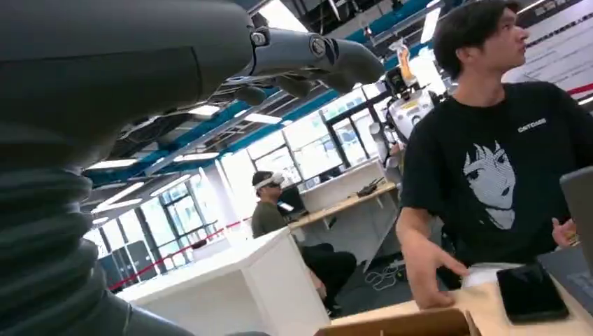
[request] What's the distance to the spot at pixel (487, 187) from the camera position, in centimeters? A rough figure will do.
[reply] 72 cm.
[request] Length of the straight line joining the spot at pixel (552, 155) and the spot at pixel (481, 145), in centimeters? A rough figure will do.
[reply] 15 cm.
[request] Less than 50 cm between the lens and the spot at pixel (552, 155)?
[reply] No.
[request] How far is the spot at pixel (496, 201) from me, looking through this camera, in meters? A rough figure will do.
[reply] 0.72 m.
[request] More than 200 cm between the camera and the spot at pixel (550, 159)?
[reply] No.
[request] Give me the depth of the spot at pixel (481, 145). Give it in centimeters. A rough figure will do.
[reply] 72 cm.
